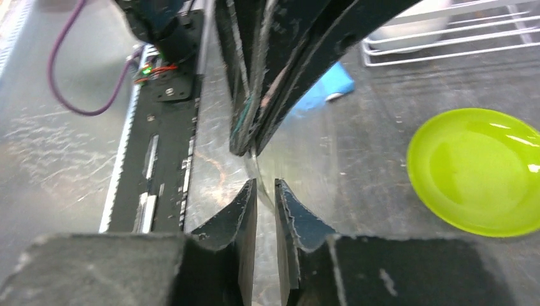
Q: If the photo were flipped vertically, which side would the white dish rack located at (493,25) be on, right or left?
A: right
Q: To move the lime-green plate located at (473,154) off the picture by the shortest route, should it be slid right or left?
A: right
